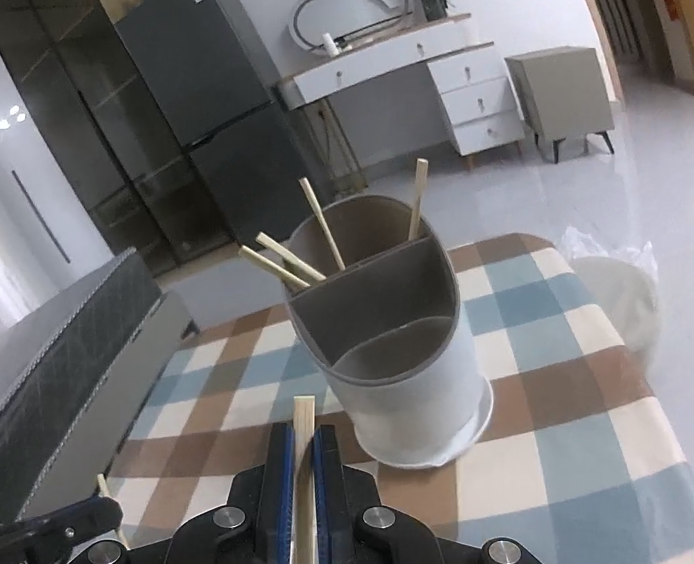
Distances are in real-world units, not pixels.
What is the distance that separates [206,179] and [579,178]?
1.63 m

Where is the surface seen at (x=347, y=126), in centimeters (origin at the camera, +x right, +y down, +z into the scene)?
(1.7, -88.8, 219.6)

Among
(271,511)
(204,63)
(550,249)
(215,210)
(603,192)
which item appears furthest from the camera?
(215,210)

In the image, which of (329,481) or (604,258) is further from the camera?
(604,258)

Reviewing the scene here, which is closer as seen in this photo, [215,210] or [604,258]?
[604,258]

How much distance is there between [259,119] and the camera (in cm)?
167.3

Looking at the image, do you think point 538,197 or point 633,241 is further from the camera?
point 538,197

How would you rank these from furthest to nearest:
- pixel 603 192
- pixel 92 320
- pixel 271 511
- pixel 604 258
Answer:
pixel 603 192 → pixel 92 320 → pixel 604 258 → pixel 271 511

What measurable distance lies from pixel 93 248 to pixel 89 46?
4.053 ft

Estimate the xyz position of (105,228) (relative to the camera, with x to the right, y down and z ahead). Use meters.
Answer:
(-1.403, -0.353, 2.077)

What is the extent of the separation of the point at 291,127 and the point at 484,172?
900 millimetres

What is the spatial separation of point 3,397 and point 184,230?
5.156 feet

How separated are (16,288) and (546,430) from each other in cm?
291.5

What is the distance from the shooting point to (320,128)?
2.13 m

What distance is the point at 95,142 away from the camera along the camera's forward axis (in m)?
1.80

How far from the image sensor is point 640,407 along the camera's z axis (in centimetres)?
23.7

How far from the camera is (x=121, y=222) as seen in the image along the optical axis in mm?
2057

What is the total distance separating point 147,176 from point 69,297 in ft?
3.45

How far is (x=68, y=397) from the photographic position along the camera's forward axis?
0.76 m

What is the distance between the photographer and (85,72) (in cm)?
160.1

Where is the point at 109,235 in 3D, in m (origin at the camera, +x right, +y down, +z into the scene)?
(-1.379, -0.312, 2.094)

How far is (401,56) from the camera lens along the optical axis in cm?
154.9

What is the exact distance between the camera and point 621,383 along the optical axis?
263 mm
